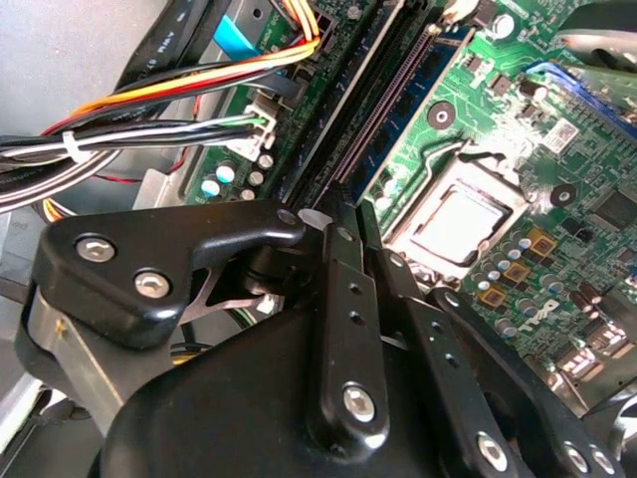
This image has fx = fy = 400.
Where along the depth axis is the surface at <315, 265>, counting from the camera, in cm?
11.6 cm
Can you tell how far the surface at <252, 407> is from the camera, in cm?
6.5 cm
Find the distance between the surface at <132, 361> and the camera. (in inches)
2.7 in
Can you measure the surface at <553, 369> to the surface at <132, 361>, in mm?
259 mm
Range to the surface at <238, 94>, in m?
0.159 m
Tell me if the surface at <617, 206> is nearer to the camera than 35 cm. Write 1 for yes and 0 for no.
1
